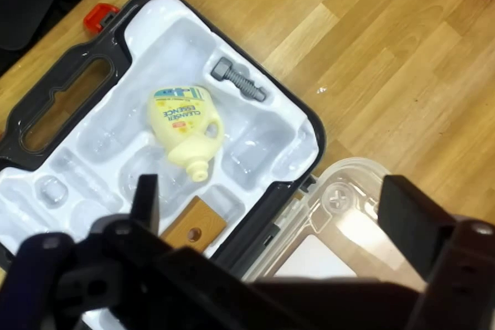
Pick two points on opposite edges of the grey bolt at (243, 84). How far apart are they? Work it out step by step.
Actual size ~ 5.5 cm
Edges: (216, 64), (264, 100)
Size in pixels = sqrt((264 - 216)**2 + (100 - 64)**2) = 60 px
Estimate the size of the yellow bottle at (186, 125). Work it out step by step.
Actual size ~ 8.1 cm
Edges: (169, 87), (208, 173)
Size in pixels = sqrt((208 - 169)**2 + (173 - 87)**2) = 94 px
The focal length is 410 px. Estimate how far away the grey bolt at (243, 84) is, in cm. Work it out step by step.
Depth = focal length * actual size / size in pixels = 410 * 5.5 / 60 = 37.6 cm
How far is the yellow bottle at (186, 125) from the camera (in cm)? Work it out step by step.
Depth = focal length * actual size / size in pixels = 410 * 8.1 / 94 = 35.3 cm
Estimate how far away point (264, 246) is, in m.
0.375
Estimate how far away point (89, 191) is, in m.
0.351
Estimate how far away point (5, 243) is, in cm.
33.9
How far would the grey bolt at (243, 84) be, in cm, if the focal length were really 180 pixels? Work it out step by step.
Depth = focal length * actual size / size in pixels = 180 * 5.5 / 60 = 16.5 cm
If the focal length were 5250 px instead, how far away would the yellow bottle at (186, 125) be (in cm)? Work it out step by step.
Depth = focal length * actual size / size in pixels = 5250 * 8.1 / 94 = 452.4 cm
